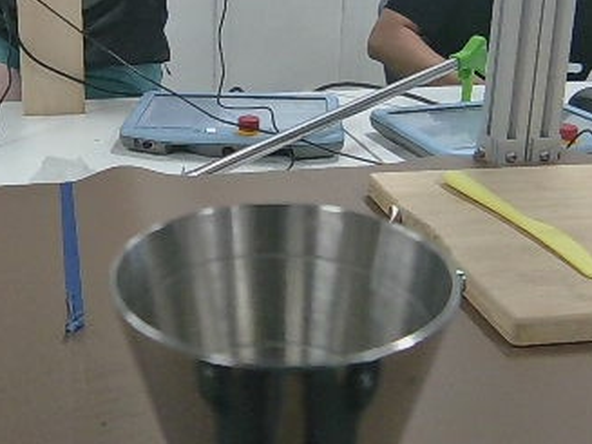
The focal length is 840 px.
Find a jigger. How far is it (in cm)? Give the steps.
Pixel: (279, 383)
Edge pixels: (142, 375), (424, 375)
Size in the image = 424 - 142 = 282 px
Actual size ≈ 6.6 cm
Distance from the camera = focal length · actual size / size in the image = 840 · 6.6 / 282 = 19.7 cm
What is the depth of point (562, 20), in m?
0.71
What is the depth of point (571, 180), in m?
0.66
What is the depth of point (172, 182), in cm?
69.5
